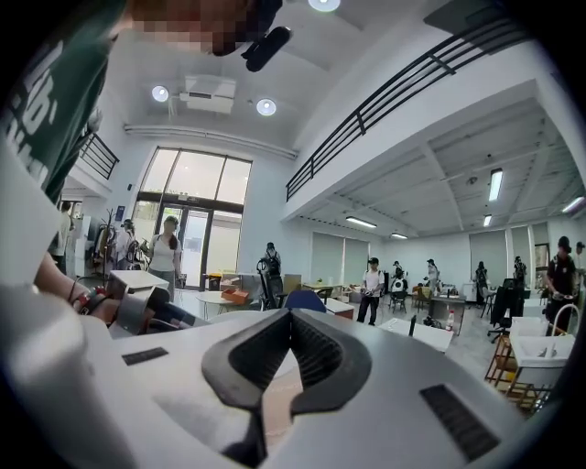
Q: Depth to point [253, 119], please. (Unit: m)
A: roughly 3.405 meters
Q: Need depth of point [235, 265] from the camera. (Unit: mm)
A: roughly 3754 millimeters
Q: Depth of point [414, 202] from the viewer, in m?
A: roughly 2.510 meters
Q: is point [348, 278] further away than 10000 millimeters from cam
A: no
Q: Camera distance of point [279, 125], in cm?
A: roughly 363.2 centimeters
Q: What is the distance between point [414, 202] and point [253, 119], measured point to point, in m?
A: roughly 5.032 meters
